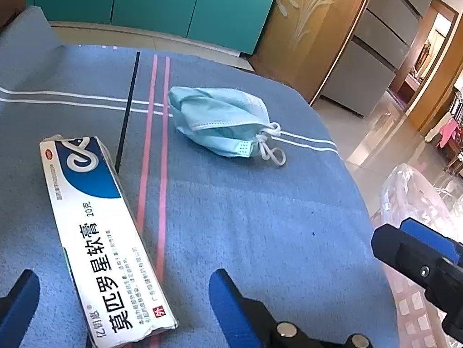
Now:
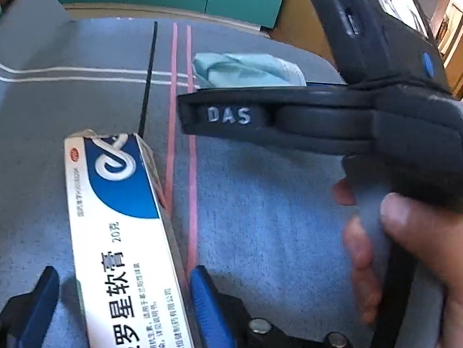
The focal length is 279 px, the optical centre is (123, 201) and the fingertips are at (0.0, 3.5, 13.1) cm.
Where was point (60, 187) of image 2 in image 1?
[45, 195]
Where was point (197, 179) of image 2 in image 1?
[166, 197]
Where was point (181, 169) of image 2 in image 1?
[152, 189]
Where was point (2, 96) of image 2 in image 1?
out of view
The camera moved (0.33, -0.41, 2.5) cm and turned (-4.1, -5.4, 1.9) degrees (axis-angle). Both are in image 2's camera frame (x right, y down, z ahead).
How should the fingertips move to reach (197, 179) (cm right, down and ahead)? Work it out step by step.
Same point in image 1: (166, 197)
Lens distortion: small
With the camera's turn undone = (166, 197) rotated by (4.1, 5.4, -1.9) degrees = (193, 175)
Shift in x = 193 − 197 = -4 px, too small to triangulate
Estimated depth ≈ 15.2 cm
Right of the camera ≈ 4.2 cm
Down from the camera ≈ -1.3 cm
From the fingertips = (right, down, depth) − fingertips = (4.2, -1.3, 15.2) − (0.0, 3.5, 13.1) = (4.2, -4.8, 2.1) cm
Between the fingers? no
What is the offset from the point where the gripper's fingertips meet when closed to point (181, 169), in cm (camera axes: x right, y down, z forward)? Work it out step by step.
Same point in image 1: (152, 189)
Lens distortion: small
With the camera's turn undone = (152, 189) rotated by (4.1, 5.4, -1.9) degrees = (178, 167)
Shift in x = 178 − 181 = -3 px, too small to triangulate
Estimated depth ≈ 15.6 cm
Right of the camera = (x − centre x) × depth / focal length = (181 − 123) × 15.6 / 279 = 3.2 cm
Down from the camera = (y − centre y) × depth / focal length = (169 − 201) × 15.6 / 279 = -1.8 cm
From the fingertips = (right, down, depth) − fingertips = (3.2, -1.8, 15.6) − (0.0, 3.5, 13.1) = (3.2, -5.3, 2.5) cm
Between the fingers? no
